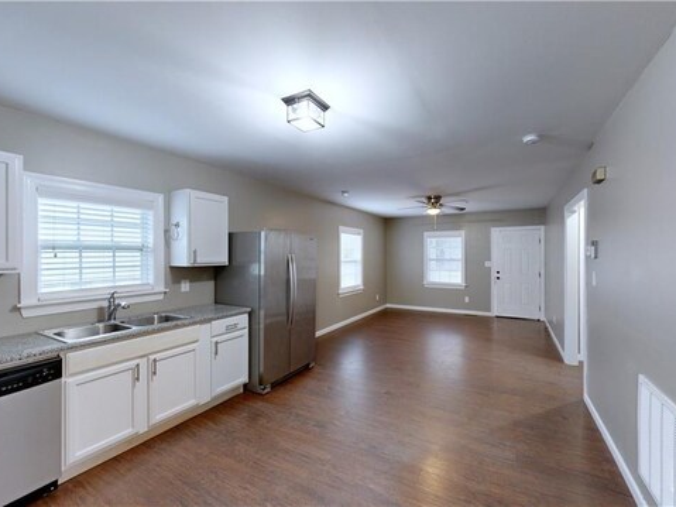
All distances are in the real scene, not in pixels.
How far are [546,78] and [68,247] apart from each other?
3585mm

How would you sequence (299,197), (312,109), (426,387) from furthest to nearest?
(299,197), (426,387), (312,109)

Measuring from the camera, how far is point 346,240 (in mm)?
6592

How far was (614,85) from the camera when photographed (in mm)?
1746

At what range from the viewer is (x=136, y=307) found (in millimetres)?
3092

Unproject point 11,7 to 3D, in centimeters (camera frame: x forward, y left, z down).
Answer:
(147, 136, -104)

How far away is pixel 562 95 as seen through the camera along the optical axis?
1891 mm

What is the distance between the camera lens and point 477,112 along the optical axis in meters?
2.15

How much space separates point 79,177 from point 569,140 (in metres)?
4.10

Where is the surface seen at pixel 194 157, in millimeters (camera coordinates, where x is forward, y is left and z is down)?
(3451, 1470, -998)

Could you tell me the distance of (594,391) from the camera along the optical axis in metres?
2.58

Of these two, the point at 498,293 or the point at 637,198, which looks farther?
the point at 498,293

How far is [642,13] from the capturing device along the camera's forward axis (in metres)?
1.22

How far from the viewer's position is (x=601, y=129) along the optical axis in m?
2.31

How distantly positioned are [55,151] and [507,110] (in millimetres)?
3360

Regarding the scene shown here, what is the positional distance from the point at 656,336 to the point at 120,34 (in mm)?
3015

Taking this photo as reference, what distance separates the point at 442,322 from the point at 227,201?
4.81 m

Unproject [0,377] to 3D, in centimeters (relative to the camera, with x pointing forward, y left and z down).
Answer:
(188, 180, 67)

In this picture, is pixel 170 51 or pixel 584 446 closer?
pixel 170 51

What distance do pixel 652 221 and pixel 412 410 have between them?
7.66 ft

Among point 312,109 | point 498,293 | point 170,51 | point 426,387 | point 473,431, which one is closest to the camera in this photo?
point 170,51

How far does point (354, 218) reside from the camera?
22.2 feet

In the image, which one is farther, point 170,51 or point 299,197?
point 299,197
